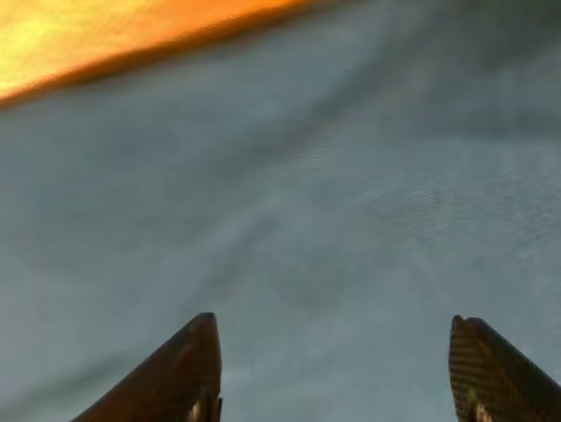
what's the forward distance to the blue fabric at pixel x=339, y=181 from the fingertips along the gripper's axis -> 7.4 centimetres or so.
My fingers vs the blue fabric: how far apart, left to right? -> Roughly 0.3 centimetres left.
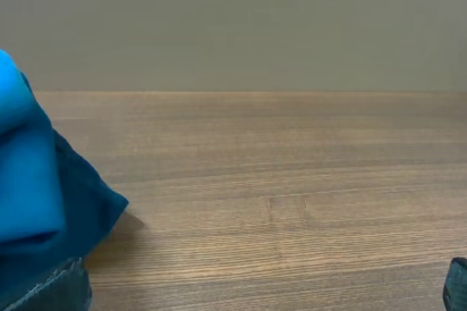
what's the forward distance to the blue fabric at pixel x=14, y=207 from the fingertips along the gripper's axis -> 9.3 centimetres or so.
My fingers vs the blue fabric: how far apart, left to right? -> Roughly 13.9 centimetres left.
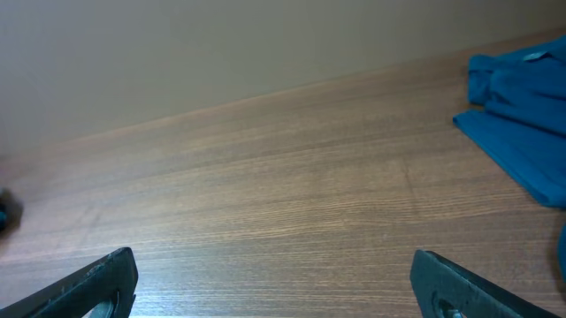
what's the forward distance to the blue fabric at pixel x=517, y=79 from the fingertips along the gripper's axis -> 29.0 centimetres or so.
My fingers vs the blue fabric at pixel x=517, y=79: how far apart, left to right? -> Roughly 29.1 centimetres right.
